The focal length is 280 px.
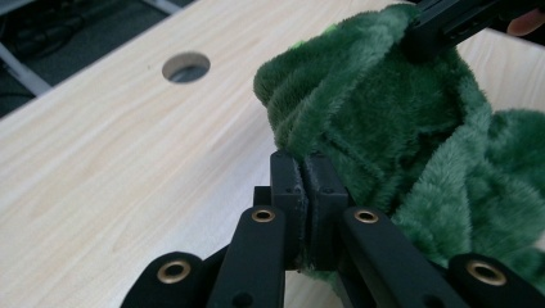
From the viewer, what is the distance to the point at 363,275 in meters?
0.061

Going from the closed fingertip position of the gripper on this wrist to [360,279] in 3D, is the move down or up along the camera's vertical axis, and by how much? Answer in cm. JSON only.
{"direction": "down", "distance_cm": 2.4}

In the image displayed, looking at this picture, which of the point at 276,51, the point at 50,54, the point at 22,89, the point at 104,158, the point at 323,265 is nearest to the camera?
the point at 323,265

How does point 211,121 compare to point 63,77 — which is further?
point 63,77

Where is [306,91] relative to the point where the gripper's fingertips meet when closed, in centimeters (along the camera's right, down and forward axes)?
(0.5, -3.4, 0.6)

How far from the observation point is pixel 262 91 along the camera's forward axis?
0.477 ft

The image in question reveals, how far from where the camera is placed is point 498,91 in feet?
0.866

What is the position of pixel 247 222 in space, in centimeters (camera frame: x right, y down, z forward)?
(-0.6, 1.7, 7.0)

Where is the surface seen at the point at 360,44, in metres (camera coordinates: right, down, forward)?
(0.032, -0.040, 0.100)

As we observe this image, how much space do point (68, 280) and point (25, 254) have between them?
0.040 m

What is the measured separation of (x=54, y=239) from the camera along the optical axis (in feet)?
0.639

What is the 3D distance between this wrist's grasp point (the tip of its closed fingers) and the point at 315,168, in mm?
20

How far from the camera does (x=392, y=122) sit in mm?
148

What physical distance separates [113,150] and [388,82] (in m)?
0.218

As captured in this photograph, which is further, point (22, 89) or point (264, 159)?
point (22, 89)

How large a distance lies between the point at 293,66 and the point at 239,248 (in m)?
0.089

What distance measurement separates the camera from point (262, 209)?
0.247 feet

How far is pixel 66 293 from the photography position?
176 mm

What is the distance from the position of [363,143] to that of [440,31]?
0.064 m

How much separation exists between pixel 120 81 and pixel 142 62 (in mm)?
33

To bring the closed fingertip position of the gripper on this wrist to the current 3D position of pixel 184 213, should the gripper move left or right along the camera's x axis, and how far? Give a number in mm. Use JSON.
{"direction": "left", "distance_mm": 74}

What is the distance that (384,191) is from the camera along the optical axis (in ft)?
0.472

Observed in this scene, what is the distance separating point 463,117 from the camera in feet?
0.456

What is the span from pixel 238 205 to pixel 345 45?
139 millimetres

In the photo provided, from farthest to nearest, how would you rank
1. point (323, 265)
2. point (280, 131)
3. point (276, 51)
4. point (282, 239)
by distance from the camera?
point (276, 51) > point (280, 131) > point (323, 265) > point (282, 239)

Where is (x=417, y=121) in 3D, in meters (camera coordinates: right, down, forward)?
(0.077, -0.018, 0.148)

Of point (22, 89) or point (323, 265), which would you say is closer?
point (323, 265)
